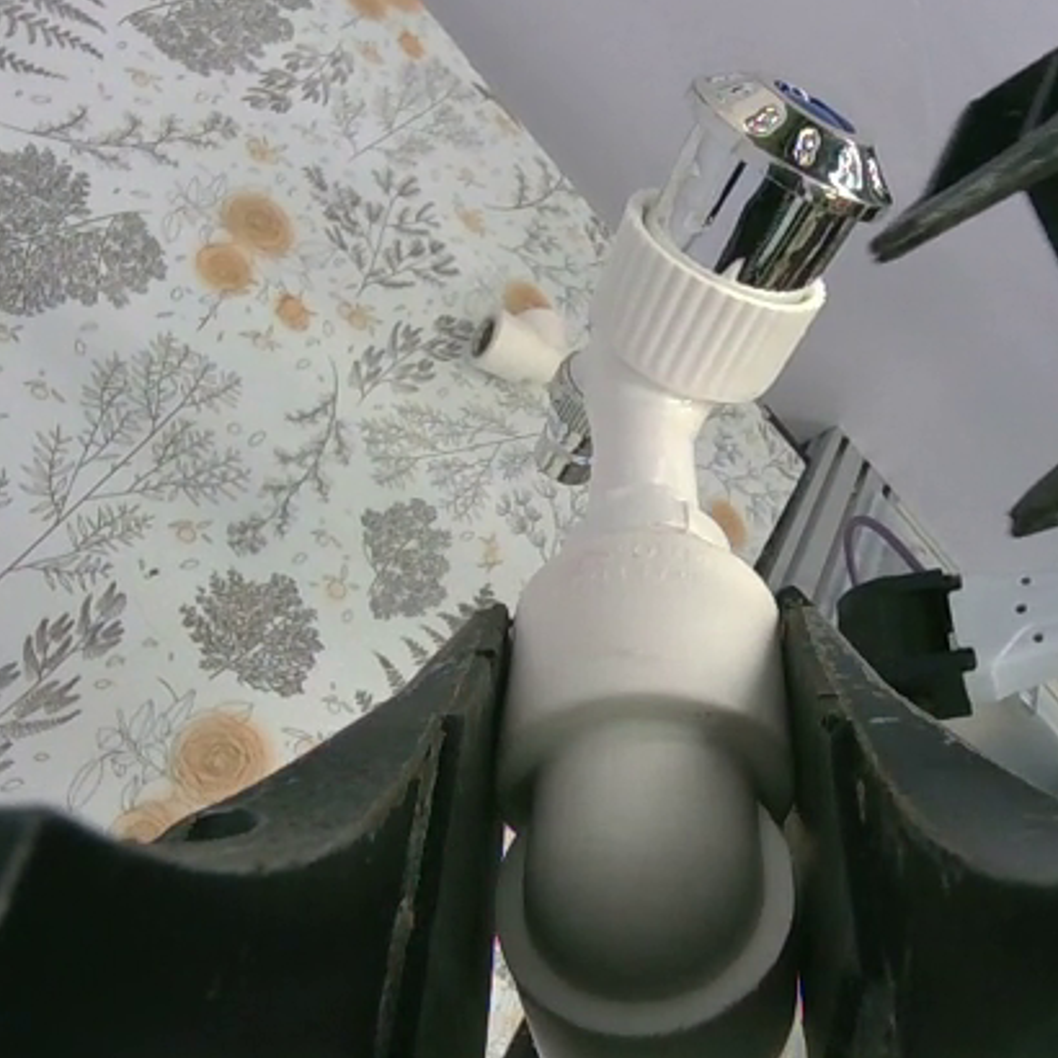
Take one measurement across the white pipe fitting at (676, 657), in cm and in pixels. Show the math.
True span ≈ 3.2 cm
Opposite edges: (514, 651), (777, 662)
Apparent span = √((777 − 514)² + (662 − 651)²) = 263 px
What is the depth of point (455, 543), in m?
0.542
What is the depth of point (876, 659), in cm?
11.6
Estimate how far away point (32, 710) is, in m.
0.372
